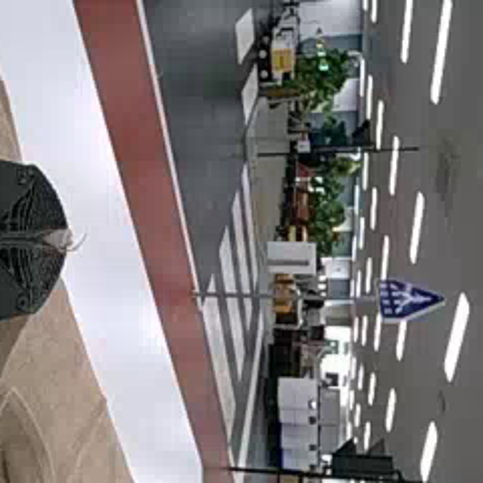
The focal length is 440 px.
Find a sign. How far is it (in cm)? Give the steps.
Position in the image: (407, 300)
Edges: (379, 299), (443, 299)
Apparent size = 443 - 379 = 64 px
Actual size: about 47.3 cm
Depth = focal length * actual size / apparent size = 440 * 47.3 / 64 = 325.2 cm
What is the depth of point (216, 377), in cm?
486.0
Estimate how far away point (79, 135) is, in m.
0.507
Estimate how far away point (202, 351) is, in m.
4.294
